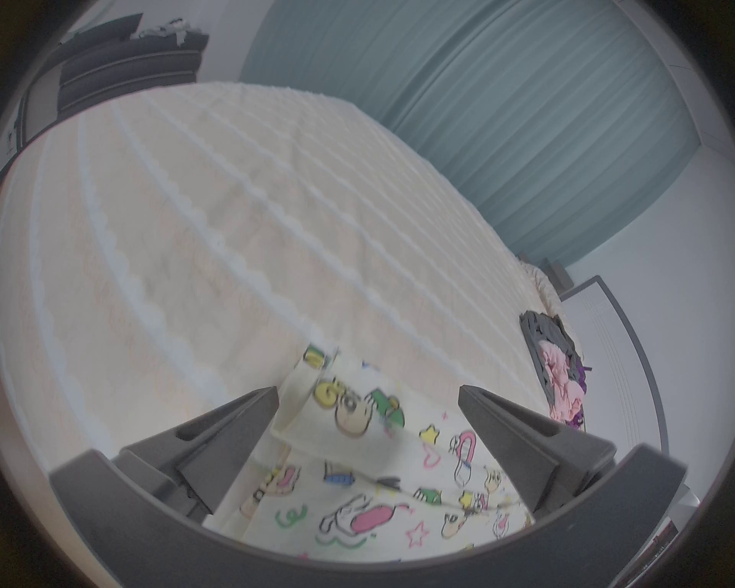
The real-world distance between the spot at pixel (529,256) and the spot at pixel (400,182) is approximately 1.547 m.
The real-world distance between the spot at pixel (344,172) and the spot at pixel (400,134) is approximately 1.204 m.
The real-world distance between the spot at pixel (538,260) and the spot at pixel (348,241) is approximately 1.853 m.
The spot at pixel (348,241) has a depth from the camera of 0.234 m.
Relative to the camera, the spot at pixel (344,172) sits at a depth of 0.325 m.
